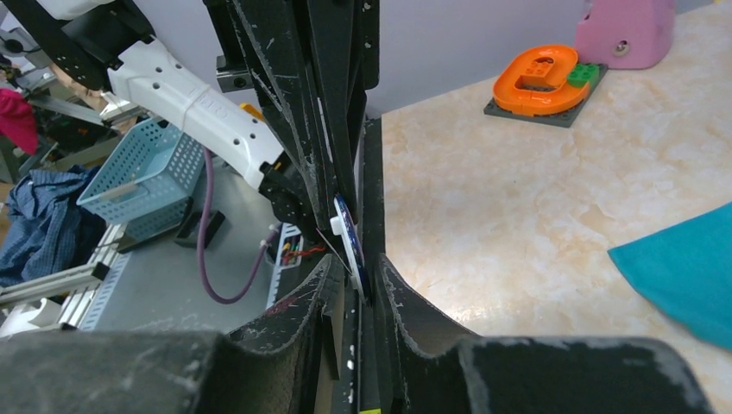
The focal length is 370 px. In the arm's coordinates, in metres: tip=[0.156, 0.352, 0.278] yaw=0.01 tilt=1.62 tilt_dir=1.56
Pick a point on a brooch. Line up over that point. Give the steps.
Brooch: pixel (349, 243)
Spot straight below the gripper: (356, 260)
Error right in the picture ≈ 0.006 m
Error up in the picture ≈ -0.008 m (measured in the arm's xy plane; from this camera angle, the point appears above the landing spot)
Picture right, in the arm's axes = (cos(yaw), sin(yaw)) = (cos(0.01), sin(0.01)) = (1.000, 0.010)
Picture up, in the arm's axes = (-sin(yaw), cos(yaw)) = (-0.010, 1.000)
Move = error right × picture right + error up × picture up = 0.006 × (1.000, 0.010) + (-0.008) × (-0.010, 1.000) = (0.006, -0.008) m
Target = tip + move = (0.156, 0.352) + (0.006, -0.008) = (0.162, 0.344) m
Length of the move = √(0.006² + (-0.008)²) = 0.010 m
Already lined up (within 0.02 m)? 0.010 < 0.02, so yes
